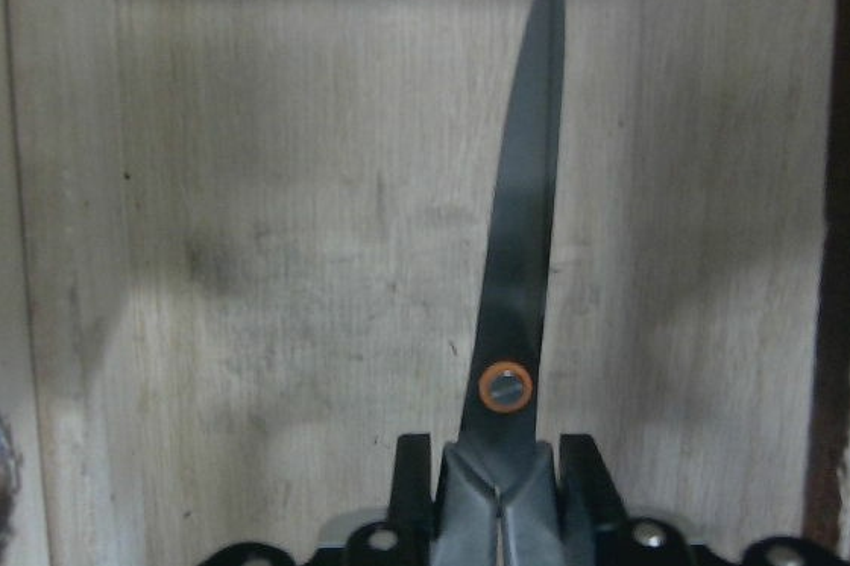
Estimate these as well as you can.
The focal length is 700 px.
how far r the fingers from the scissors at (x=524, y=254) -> It measures 57 millimetres.
